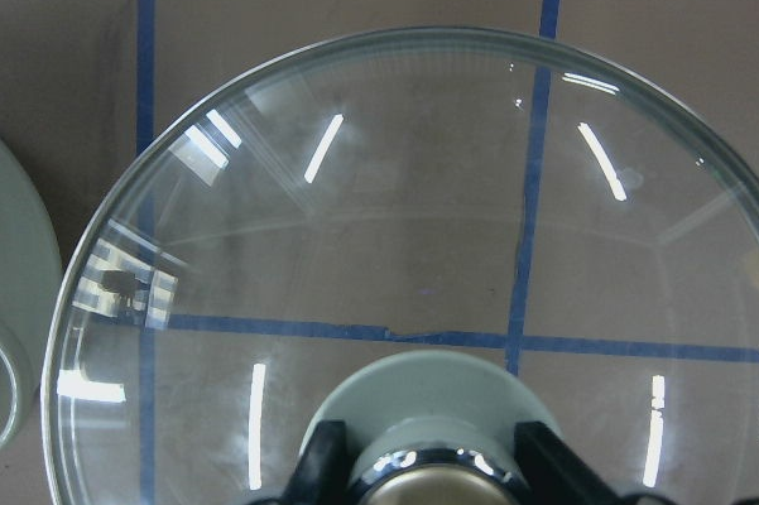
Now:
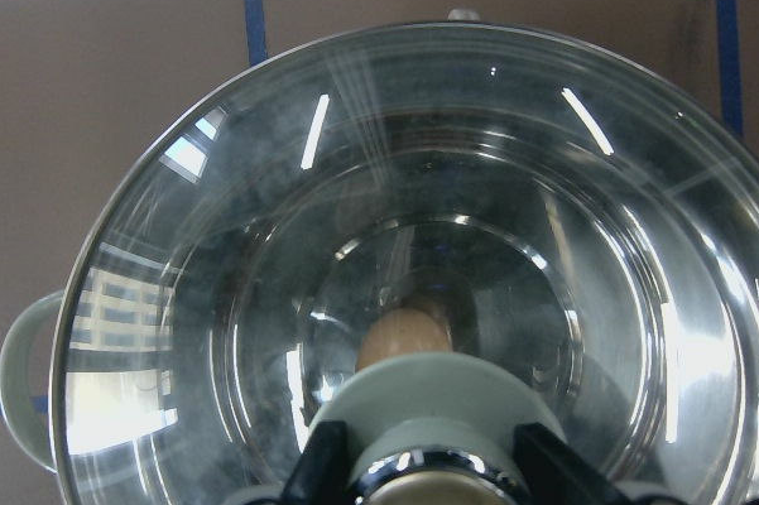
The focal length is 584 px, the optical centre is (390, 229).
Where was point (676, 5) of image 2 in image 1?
[104, 14]
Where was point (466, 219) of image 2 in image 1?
out of view
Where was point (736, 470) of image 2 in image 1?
out of view
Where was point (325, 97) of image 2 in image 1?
out of view
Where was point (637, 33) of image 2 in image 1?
[70, 33]
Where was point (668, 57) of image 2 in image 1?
[95, 58]
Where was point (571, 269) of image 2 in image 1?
out of view
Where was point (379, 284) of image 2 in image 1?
out of view
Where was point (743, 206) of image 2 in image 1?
out of view
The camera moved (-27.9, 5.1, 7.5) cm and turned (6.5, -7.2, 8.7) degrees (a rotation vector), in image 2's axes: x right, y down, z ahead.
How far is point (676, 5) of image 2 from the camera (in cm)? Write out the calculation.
Same point in image 1: (104, 14)
Lens distortion: small
Without the rotation = (104, 14) rotated by (-6.5, 7.2, -8.7) degrees = (175, 132)
Shift in x = 175 − 676 = -501 px
Pixels from centre = 175 − 390 = -215 px
Depth = (focal length × move right − pixels from centre × move ahead) ÷ shift = (584 × (-27.9) − (-215) × 7.5) ÷ (-501) = (-16293.6 − (-1612.5)) ÷ (-501) = -14681.1 ÷ (-501) = 29.3 cm
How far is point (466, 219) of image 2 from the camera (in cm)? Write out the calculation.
Same point in image 1: out of view, so can't triangulate
Depth ≈ 26.4 cm
